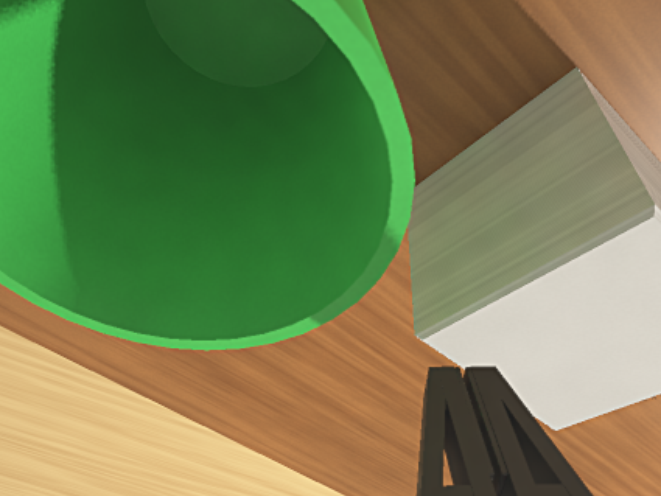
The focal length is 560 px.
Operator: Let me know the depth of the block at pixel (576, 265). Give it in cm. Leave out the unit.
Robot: 11.7
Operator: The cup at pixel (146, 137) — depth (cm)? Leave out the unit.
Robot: 13.0
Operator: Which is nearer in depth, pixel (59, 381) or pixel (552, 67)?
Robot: pixel (552, 67)
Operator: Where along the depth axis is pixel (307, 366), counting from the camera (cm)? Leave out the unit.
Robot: 25.0
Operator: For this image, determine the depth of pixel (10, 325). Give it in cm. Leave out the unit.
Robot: 24.4
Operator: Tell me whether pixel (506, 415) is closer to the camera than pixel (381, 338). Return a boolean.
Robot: True
